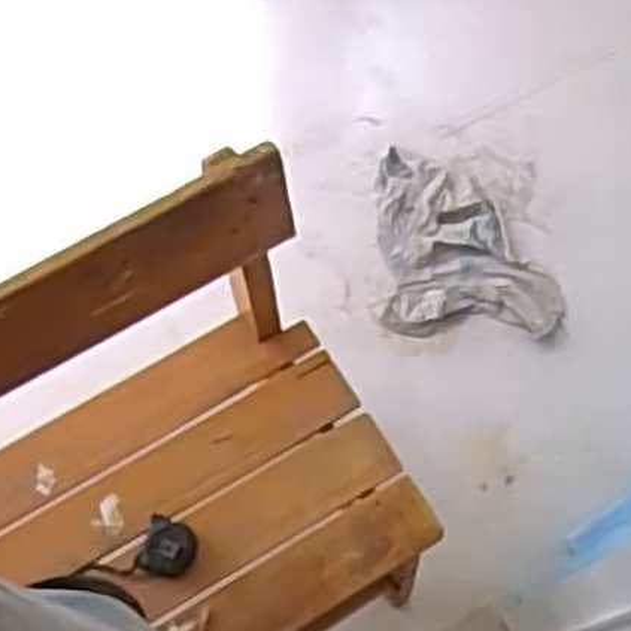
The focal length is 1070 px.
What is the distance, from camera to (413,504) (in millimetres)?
1368

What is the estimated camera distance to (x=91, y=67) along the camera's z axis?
2087 millimetres

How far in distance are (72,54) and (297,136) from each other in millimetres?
469

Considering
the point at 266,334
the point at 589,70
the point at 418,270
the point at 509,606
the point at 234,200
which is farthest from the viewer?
the point at 589,70

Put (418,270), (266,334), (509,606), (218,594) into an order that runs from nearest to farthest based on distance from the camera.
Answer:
(218,594) → (266,334) → (509,606) → (418,270)

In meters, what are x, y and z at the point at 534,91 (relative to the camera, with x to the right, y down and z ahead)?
(0.428, -0.436, 2.122)

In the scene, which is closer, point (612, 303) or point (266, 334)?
point (266, 334)

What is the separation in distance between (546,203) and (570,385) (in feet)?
1.303

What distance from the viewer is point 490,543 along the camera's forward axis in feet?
5.677

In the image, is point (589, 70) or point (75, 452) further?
point (589, 70)

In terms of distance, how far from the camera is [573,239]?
78.28 inches

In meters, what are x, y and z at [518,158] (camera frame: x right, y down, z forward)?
(0.375, -0.289, 2.002)

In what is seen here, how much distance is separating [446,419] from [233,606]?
652 millimetres

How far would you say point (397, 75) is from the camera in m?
2.116

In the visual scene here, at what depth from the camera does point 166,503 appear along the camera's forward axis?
1.337 m

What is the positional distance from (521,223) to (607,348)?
0.283 metres

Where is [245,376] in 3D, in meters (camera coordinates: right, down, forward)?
(-0.093, 0.081, 1.415)

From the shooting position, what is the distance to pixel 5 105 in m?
2.073

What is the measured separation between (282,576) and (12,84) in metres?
1.218

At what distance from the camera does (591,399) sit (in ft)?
5.885

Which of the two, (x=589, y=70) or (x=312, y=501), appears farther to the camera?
(x=589, y=70)

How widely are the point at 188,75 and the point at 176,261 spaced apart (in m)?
1.035

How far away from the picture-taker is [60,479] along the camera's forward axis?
1.370 m
